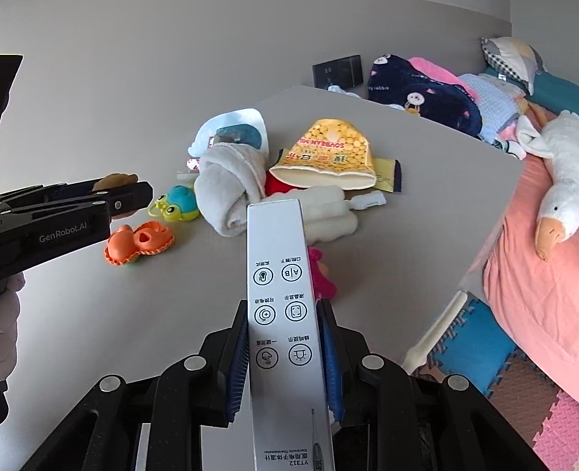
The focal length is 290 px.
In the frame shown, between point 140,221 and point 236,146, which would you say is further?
point 140,221

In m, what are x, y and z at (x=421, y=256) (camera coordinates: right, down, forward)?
(0.112, 0.018, 0.223)

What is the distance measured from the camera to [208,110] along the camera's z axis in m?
0.492

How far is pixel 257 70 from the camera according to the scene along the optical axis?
507mm

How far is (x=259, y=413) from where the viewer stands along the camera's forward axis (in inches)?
3.25

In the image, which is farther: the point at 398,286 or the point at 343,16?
the point at 343,16

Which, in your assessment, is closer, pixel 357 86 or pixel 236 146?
pixel 236 146

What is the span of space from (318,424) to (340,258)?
167 mm

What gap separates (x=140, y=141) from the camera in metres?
0.435

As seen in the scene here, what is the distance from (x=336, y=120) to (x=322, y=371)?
24.6cm

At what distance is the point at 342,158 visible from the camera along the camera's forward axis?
0.279m

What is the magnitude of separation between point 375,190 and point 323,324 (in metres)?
0.188

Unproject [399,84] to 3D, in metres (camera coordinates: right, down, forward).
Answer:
(0.263, -0.357, 0.573)

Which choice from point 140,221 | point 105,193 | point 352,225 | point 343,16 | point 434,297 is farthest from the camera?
point 343,16

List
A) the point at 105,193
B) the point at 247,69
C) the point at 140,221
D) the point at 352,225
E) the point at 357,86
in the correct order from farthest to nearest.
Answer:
1. the point at 357,86
2. the point at 247,69
3. the point at 140,221
4. the point at 352,225
5. the point at 105,193

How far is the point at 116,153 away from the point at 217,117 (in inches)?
9.05

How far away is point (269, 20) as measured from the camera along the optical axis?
1.483ft

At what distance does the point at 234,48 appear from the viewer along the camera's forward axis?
450 mm

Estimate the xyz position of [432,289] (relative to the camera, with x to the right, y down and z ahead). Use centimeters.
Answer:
(11.2, 4.2, 20.0)

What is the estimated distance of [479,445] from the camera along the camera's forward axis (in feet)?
0.150

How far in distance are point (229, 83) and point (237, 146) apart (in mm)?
324

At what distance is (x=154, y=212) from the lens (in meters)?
0.279

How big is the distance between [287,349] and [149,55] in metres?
0.489
